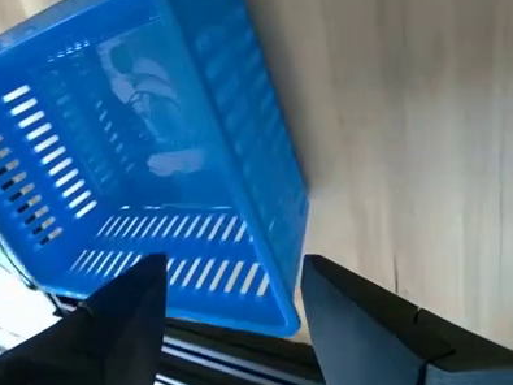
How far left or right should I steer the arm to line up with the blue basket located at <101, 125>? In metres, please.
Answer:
0.062 to the left
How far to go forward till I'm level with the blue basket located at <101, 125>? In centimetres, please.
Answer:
11.5
